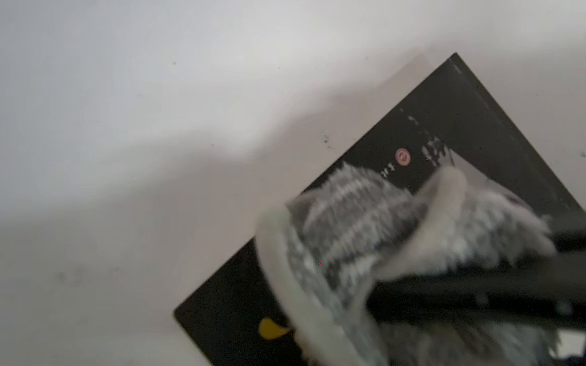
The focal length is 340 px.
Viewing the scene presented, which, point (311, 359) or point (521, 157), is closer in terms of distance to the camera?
point (311, 359)

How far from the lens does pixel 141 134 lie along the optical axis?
112 millimetres

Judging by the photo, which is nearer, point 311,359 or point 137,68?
point 311,359

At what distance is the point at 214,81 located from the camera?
123 millimetres

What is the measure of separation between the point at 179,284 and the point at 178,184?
0.094ft

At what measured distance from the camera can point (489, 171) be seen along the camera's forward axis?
0.134 meters

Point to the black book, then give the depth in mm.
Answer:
(461, 123), 137 mm

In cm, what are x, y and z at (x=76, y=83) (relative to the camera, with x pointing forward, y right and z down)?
(11.1, -6.5, -2.8)

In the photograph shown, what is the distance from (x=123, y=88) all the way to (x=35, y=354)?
73 millimetres

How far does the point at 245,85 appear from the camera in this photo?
0.125m

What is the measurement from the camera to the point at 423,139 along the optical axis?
132 millimetres

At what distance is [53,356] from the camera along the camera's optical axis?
0.308 feet

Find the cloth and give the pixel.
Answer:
(354, 223)

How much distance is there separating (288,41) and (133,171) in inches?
2.81

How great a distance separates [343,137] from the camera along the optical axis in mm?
131

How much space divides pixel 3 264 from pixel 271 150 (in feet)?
0.257

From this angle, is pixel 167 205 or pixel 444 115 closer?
pixel 167 205

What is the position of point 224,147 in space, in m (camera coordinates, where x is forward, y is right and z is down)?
(0.118, -0.022, -0.011)

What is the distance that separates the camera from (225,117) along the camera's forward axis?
12.0cm
